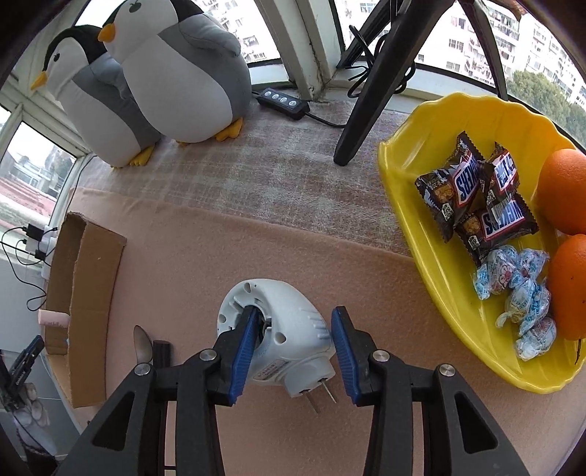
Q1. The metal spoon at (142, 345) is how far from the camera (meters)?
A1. 0.175m.

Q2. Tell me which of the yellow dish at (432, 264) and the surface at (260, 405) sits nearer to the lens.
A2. Pretty sure it's the yellow dish at (432, 264).

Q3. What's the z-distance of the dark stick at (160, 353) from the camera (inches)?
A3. Maybe 6.3in.

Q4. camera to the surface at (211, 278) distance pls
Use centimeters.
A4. About 17.8cm.

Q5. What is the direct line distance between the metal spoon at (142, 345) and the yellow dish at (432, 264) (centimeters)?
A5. Roughly 24.7cm.

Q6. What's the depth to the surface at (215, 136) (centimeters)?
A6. Close to 22.0cm.

